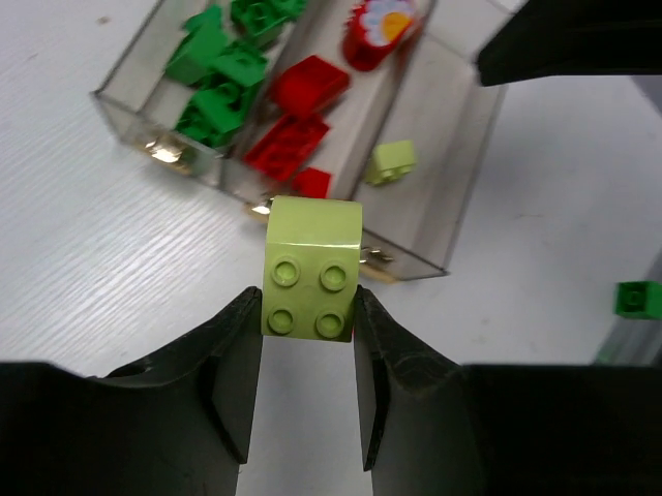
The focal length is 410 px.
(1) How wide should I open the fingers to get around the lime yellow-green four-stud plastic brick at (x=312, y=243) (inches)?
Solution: About 1.3 inches across.
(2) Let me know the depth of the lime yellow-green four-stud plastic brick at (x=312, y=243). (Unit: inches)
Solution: Close to 5.4 inches.
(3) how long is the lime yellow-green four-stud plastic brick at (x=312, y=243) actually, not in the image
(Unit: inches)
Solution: Maybe 2.0 inches.
